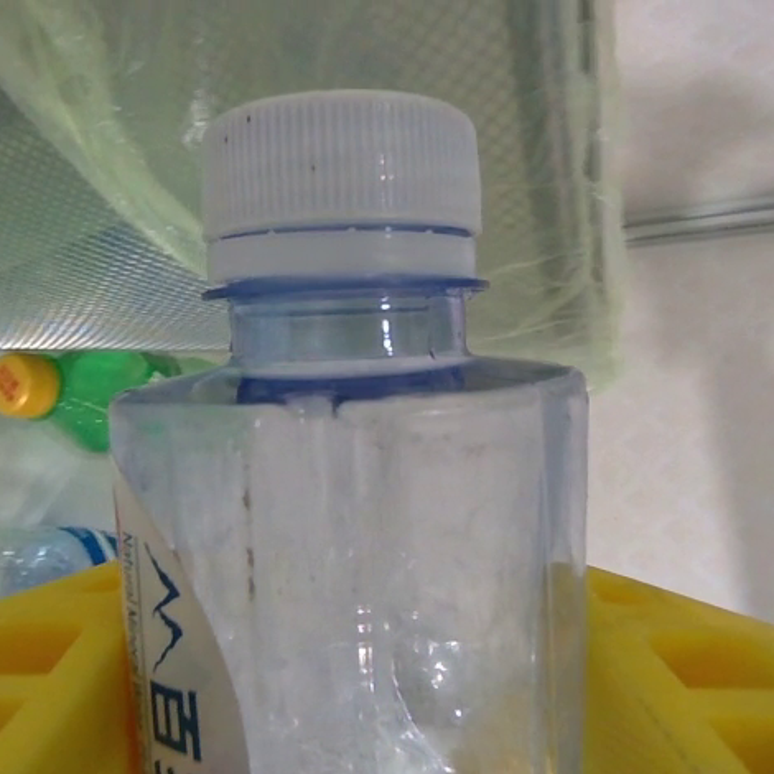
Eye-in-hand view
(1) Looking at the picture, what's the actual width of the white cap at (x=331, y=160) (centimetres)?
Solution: 1.7cm.
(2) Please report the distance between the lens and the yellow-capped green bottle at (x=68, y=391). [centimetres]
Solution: 31.0cm.
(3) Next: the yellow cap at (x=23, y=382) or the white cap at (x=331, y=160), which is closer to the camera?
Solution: The white cap.
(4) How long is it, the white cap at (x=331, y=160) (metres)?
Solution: 0.029m.
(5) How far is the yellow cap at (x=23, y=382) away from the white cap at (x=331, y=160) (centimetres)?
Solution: 27.3cm.
